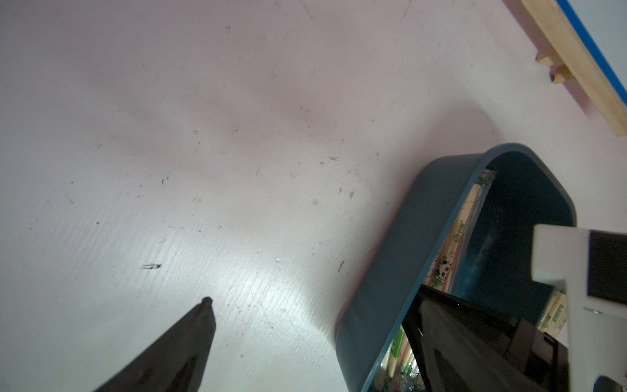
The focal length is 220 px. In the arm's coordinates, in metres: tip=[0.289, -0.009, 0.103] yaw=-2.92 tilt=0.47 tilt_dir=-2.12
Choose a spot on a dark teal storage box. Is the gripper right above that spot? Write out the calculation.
Dark teal storage box: at (527, 199)
Going straight down, the gripper lands at: (277, 244)
Error right in the image ~ 0.248 m
Error up in the image ~ 0.025 m
Image right, in the arm's axes = (cos(yaw), sin(yaw)) = (cos(-2.92), sin(-2.92)) = (-0.976, -0.220)
Image up, in the arm's axes = (-sin(yaw), cos(yaw)) = (0.220, -0.976)
Move = error right * image right + error up * image up = 0.248 * (-0.976, -0.220) + 0.025 * (0.220, -0.976) = (-0.237, -0.079) m
New position = tip + move = (0.289, -0.009) + (-0.237, -0.079) = (0.052, -0.088) m
Length of the move = sqrt((-0.237)**2 + (-0.079)**2) = 0.250 m
Lined up (within 0.02 m)? 0.250 >= 0.02, so no
